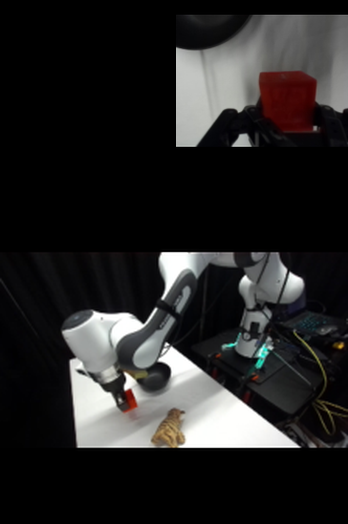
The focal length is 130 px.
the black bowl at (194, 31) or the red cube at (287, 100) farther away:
The black bowl.
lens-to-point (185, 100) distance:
24.7 centimetres.
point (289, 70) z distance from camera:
21.3 centimetres.
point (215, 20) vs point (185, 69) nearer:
Point (215, 20).
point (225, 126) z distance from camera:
9.4 centimetres.
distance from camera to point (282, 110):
12.9 centimetres.
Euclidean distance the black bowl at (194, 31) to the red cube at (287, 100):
17.9 centimetres.
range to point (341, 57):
20.1 centimetres.
